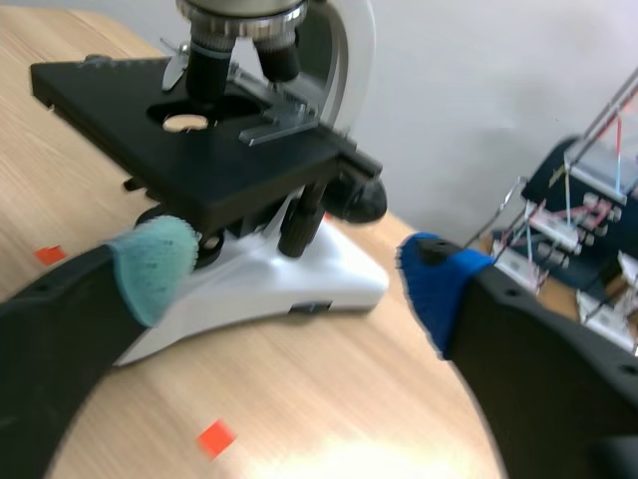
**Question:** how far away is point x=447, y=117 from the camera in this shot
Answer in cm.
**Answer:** 132.9 centimeters

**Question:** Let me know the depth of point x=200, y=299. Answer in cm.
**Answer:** 29.0 centimeters

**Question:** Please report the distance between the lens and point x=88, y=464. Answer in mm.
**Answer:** 240 millimeters

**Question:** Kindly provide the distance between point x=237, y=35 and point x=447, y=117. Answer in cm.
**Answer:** 126.9 centimeters

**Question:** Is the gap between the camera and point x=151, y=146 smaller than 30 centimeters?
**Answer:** yes

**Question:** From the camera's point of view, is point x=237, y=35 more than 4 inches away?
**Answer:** yes

